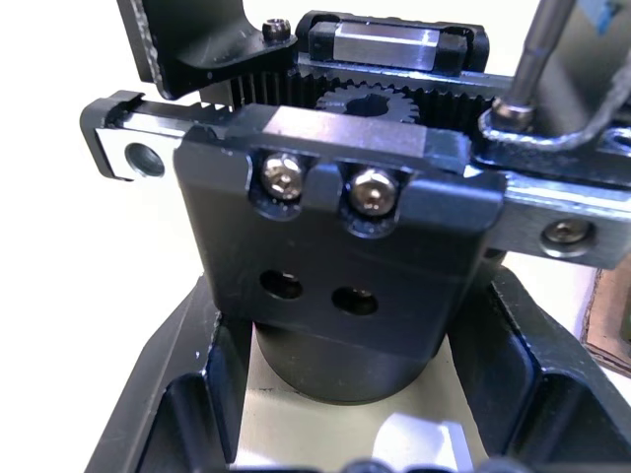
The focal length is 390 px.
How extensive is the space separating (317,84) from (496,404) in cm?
6.4

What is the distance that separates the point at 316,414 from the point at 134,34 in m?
0.082

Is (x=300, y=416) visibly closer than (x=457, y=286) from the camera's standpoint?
No

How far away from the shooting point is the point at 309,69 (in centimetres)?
6.8

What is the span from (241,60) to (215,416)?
0.197 ft

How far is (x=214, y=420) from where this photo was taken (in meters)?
0.061

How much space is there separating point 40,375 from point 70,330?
0.040 feet

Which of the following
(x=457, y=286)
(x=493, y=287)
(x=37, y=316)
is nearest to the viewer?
(x=457, y=286)

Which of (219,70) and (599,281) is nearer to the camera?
(219,70)

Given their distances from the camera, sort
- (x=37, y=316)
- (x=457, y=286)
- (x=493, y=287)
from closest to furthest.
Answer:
(x=457, y=286)
(x=493, y=287)
(x=37, y=316)

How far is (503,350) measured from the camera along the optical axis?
6.3 cm

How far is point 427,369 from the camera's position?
93mm

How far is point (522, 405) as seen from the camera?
58mm

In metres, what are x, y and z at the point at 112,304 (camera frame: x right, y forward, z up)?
(-0.054, 0.102, -0.019)

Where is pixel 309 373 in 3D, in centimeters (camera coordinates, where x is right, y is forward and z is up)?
(-0.1, 7.6, -2.8)

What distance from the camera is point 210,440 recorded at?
2.46 inches

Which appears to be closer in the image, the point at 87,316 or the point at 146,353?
the point at 146,353

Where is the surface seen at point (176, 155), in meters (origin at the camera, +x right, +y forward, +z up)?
(-0.017, 0.048, 0.010)

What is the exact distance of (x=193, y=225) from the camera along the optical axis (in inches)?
2.03

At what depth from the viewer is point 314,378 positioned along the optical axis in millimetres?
77

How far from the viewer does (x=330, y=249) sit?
0.049 m

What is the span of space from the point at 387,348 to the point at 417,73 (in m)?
0.047

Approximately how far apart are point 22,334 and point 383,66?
108 millimetres
